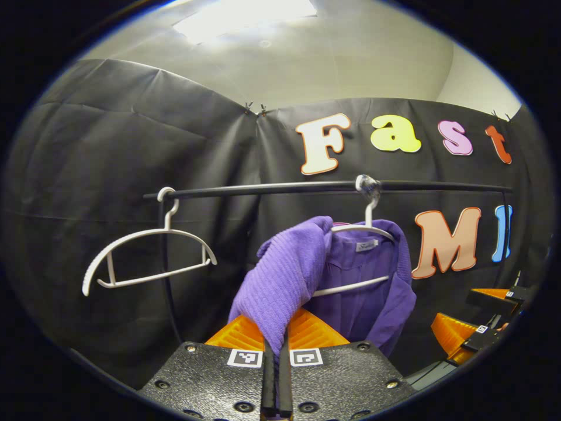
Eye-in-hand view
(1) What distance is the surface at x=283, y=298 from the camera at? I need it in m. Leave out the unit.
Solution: 0.111
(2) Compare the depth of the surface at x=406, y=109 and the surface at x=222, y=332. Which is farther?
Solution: surface at x=406, y=109
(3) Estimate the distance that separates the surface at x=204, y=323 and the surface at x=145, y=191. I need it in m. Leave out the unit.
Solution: 0.579
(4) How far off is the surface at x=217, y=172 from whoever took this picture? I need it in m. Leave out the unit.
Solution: 0.717
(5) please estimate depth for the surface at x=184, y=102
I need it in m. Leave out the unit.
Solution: 0.571
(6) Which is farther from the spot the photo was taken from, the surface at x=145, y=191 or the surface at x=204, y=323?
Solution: surface at x=204, y=323
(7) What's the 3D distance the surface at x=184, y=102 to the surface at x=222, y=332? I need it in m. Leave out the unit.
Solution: 0.842
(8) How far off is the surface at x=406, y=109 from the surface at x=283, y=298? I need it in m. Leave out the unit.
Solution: 0.999
